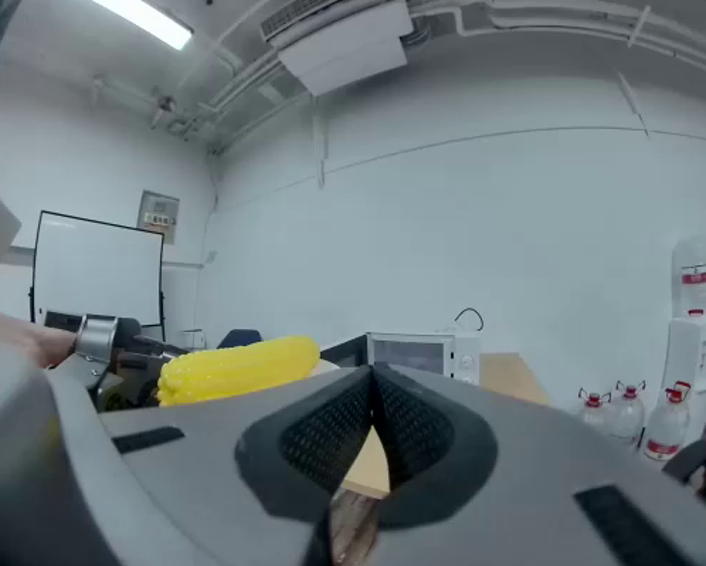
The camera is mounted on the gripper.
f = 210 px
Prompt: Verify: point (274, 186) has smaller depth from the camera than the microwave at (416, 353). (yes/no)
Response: no

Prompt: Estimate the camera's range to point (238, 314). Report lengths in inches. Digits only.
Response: 78.1

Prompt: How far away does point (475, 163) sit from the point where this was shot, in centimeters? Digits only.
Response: 102.9

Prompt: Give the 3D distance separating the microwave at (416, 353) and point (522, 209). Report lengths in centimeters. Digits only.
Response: 98.3

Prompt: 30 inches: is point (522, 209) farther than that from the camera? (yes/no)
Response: yes

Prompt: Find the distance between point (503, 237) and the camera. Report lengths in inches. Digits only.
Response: 38.7

